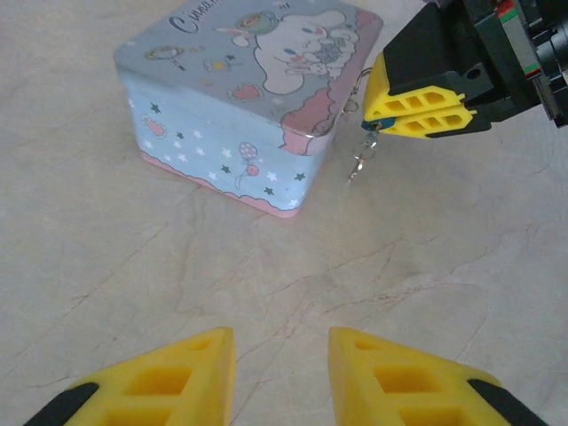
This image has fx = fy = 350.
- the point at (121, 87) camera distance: 29 cm
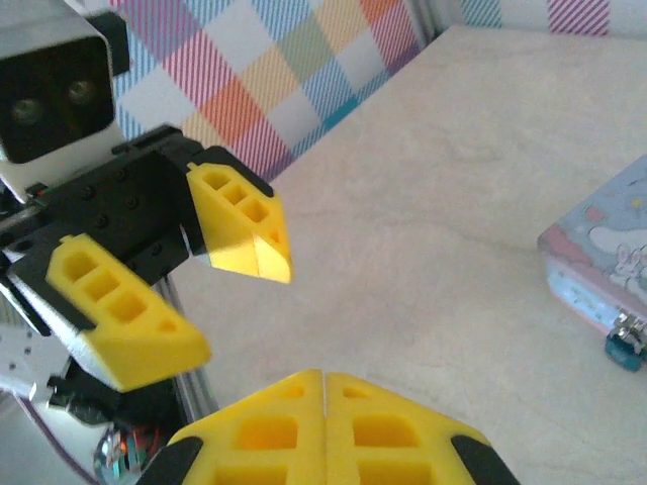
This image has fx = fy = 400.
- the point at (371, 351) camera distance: 42 cm
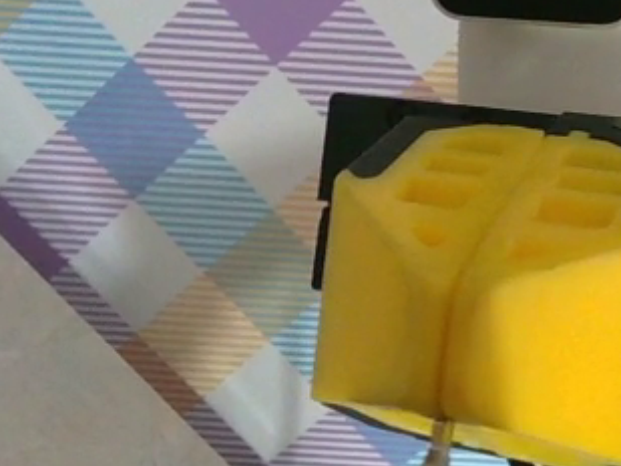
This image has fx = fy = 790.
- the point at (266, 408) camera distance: 76 cm
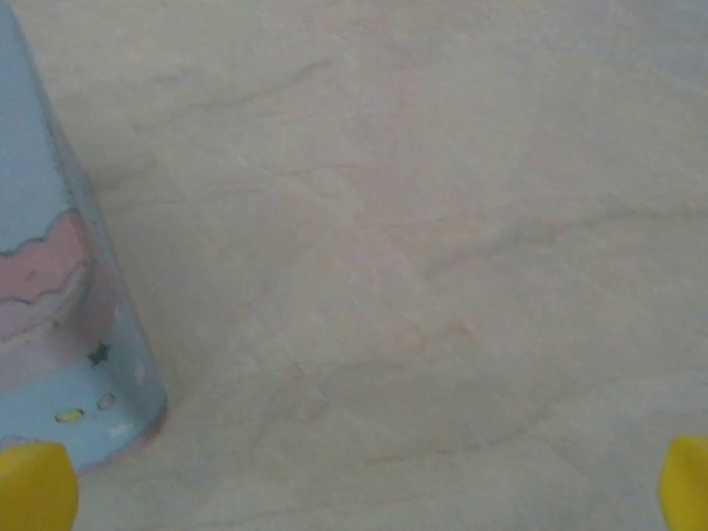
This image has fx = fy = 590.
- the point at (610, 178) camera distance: 24 cm
